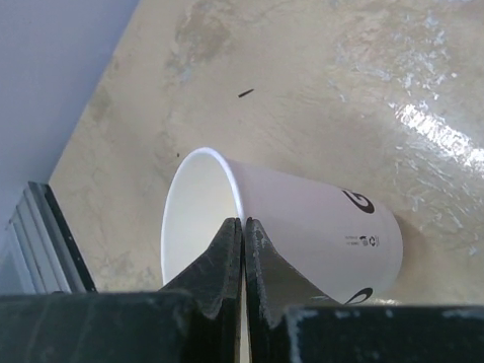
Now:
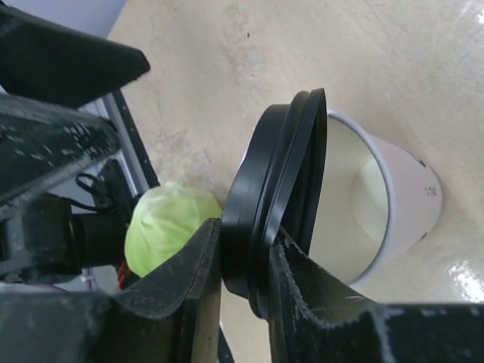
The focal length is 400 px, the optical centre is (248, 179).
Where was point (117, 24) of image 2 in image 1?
[62, 160]
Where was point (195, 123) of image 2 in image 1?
[137, 242]
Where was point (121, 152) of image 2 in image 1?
[66, 283]
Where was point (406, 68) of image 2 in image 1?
[312, 165]
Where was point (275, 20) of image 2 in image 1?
[200, 140]
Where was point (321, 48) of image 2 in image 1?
[240, 158]
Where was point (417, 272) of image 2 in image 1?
hidden
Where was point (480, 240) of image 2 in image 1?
hidden
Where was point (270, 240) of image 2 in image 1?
on the gripper
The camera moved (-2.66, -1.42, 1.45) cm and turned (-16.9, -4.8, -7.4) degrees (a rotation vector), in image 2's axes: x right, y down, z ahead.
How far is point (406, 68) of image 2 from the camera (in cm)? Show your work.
In image 1: (312, 165)
Lens distortion: small
Without the rotation = (312, 165) rotated by (16.9, 4.8, 7.4) degrees = (361, 52)
Parallax in x = 361 - 406 = -45 px
Pixels from centre = 361 - 248 = 113 px
Depth = (focal length * move right - pixels from centre * move ahead) / parallax = (400 * (-2.66) - 113 * 1.45) / (-45) = (-1064 - 163.85) / (-45) = -1227.85 / (-45) = 27.3 cm
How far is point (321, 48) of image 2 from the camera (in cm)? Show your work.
In image 1: (240, 158)
Lens distortion: small
Without the rotation = (240, 158) rotated by (16.9, 4.8, 7.4) degrees = (285, 36)
Parallax in x = 285 - 321 = -36 px
Pixels from centre = 285 - 248 = 37 px
Depth = (focal length * move right - pixels from centre * move ahead) / parallax = (400 * (-2.66) - 37 * 1.45) / (-36) = (-1064 - 53.65) / (-36) = -1117.65 / (-36) = 31.0 cm
